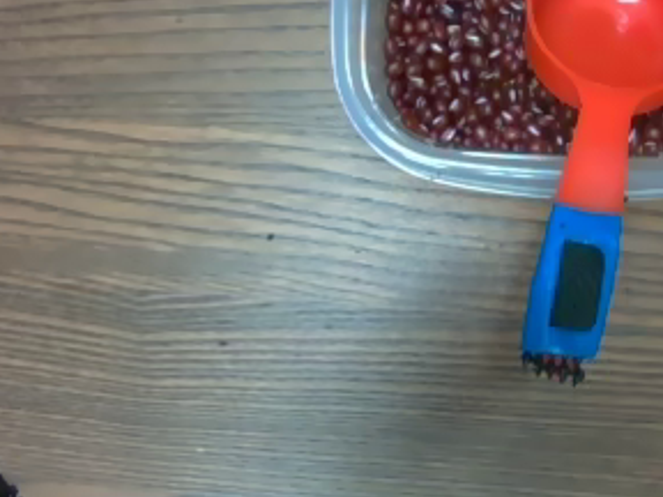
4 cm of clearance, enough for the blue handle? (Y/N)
Y
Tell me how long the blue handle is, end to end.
4.5 cm
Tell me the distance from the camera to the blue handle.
22.0 cm
